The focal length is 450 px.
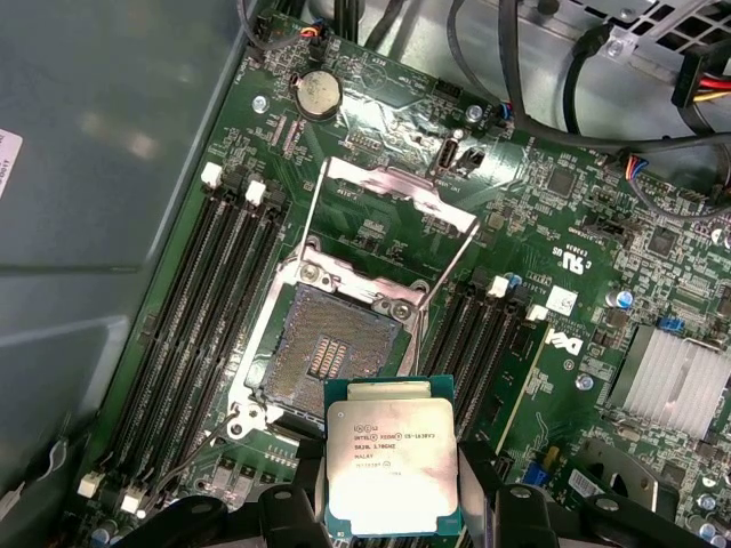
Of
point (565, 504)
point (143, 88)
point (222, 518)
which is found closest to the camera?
point (222, 518)

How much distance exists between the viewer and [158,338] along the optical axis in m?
0.21

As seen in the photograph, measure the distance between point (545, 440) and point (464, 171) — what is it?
0.449ft

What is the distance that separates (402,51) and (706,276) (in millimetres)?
188

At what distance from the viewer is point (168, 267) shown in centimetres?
20.9

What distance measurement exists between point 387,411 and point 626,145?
16.6 cm

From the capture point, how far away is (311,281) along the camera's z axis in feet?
0.68

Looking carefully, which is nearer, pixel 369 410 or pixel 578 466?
pixel 369 410

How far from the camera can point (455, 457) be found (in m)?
0.14

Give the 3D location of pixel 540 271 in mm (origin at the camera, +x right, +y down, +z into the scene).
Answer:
(85, -4, 218)

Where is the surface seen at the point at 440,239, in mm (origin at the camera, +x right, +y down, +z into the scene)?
(36, -19, 216)

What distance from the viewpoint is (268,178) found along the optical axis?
212mm

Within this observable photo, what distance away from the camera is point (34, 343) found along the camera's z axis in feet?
0.49

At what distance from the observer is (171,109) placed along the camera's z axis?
0.570 ft

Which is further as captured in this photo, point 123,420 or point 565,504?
point 123,420

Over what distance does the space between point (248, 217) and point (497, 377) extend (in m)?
0.14

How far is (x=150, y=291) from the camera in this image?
0.21 metres

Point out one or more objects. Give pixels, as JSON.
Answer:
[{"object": "cpu cover", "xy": [400, 190]}]
